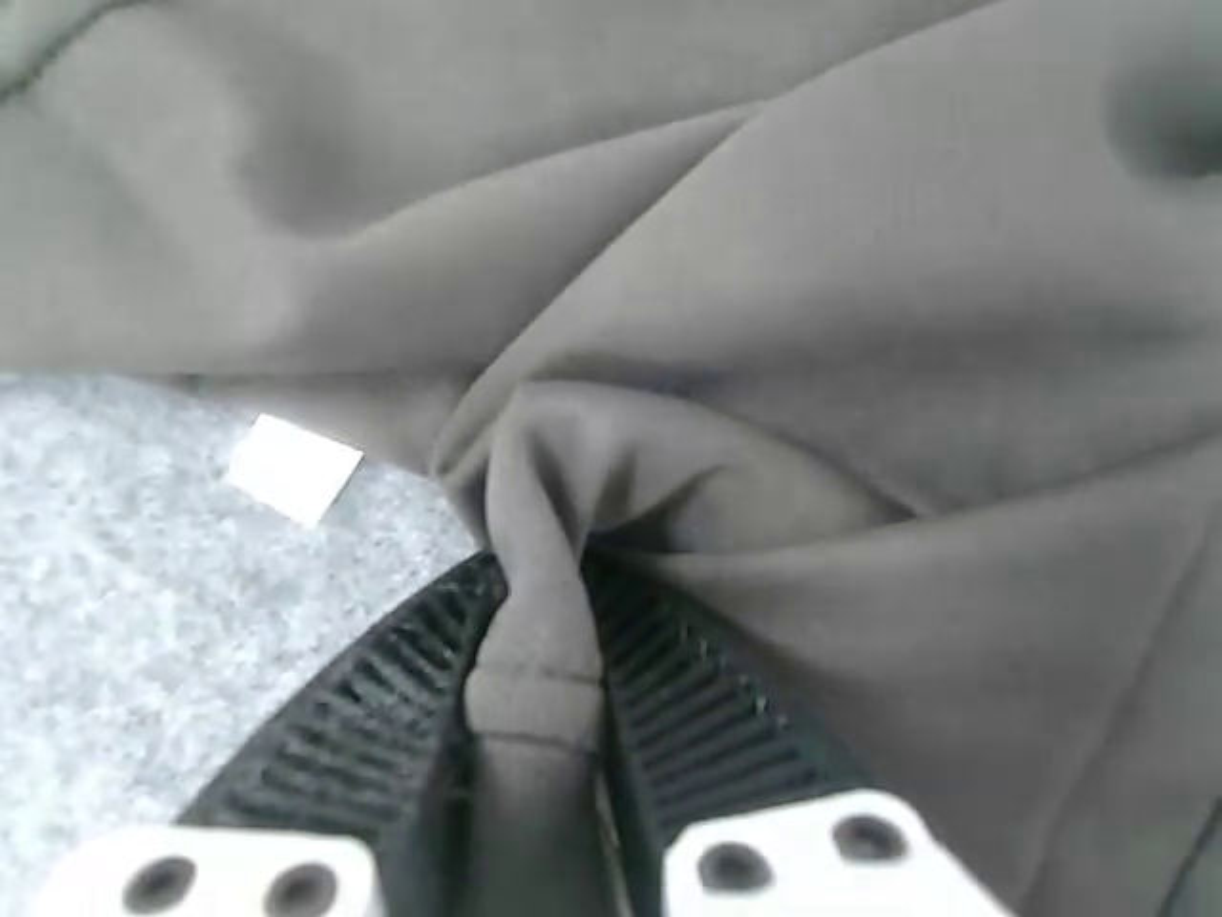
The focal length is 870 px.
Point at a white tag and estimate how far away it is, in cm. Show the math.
Position in the image: (294, 469)
Endpoints: (238, 441), (338, 491)
Apparent size = √((338 - 238)² + (491 - 441)²) = 112 px
Real size ≈ 1.5 cm
Distance from the camera = focal length · real size / apparent size = 870 · 1.5 / 112 = 11.7 cm
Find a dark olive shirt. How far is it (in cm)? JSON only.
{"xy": [802, 344], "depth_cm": 11.9}
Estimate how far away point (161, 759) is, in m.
0.13
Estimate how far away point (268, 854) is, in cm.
7.3
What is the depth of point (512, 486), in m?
0.11
